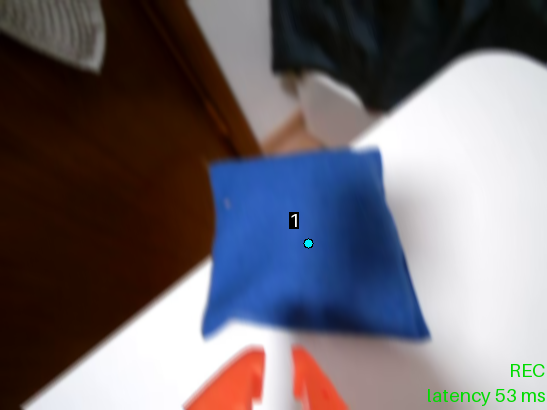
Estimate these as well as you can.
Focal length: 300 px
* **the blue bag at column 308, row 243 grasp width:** 9.2 cm.
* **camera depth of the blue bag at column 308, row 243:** 14.4 cm.
